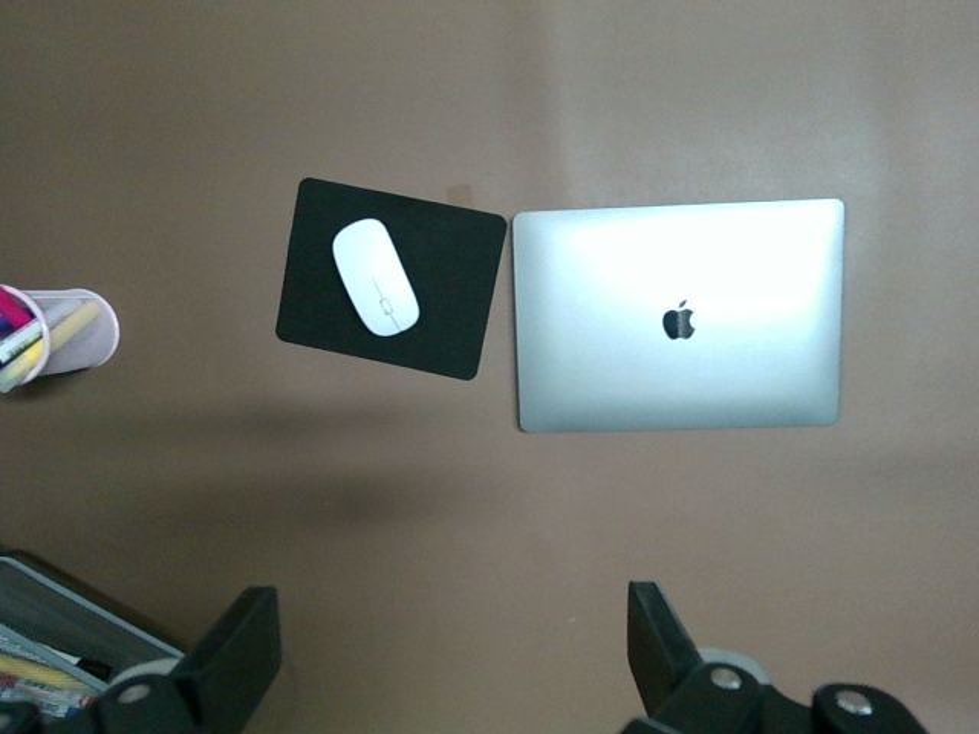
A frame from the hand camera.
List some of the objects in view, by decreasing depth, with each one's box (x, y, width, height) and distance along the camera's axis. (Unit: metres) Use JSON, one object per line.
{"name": "yellow marker", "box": [0, 654, 95, 39], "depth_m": 0.589}
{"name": "black mouse pad", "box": [277, 179, 229, 200], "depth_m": 0.570}
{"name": "white pen holder", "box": [0, 284, 119, 109], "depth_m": 0.561}
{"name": "white computer mouse", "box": [332, 219, 87, 117], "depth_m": 0.556}
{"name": "silver laptop", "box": [512, 199, 332, 234], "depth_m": 0.555}
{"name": "pink marker", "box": [0, 287, 34, 42], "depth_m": 0.475}
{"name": "yellow marker", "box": [0, 300, 101, 93], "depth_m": 0.466}

